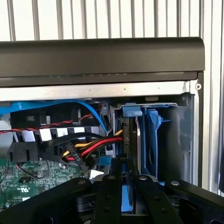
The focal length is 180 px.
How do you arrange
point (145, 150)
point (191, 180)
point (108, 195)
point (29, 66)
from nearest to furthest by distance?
point (108, 195) < point (29, 66) < point (191, 180) < point (145, 150)

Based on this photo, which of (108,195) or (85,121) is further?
(85,121)

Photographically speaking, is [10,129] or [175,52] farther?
[10,129]

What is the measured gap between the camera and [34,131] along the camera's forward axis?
21.9 centimetres

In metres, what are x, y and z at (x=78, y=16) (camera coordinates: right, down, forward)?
(-0.057, -0.162, 0.310)

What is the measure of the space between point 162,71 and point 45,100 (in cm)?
9.8

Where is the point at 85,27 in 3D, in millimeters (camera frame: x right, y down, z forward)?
(-45, -144, 313)

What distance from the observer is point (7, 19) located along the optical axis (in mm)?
302

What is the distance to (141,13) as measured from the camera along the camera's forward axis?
0.317 m

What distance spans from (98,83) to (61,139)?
0.336 feet

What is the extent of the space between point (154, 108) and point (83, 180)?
120 millimetres

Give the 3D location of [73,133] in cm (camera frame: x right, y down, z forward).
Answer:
(-4.7, 2.6, 22.1)

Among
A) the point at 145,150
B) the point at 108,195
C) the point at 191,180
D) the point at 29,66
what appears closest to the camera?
the point at 108,195

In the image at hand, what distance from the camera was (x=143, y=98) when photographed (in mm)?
170

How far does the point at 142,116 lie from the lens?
20.7cm

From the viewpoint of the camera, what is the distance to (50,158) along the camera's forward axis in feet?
0.755

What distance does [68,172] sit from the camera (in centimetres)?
31.0

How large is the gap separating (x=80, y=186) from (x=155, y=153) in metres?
0.119

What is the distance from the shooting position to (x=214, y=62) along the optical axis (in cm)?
33.4

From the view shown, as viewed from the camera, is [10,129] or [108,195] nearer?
[108,195]

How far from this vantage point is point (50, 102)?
0.543ft

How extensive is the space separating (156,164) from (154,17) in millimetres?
253
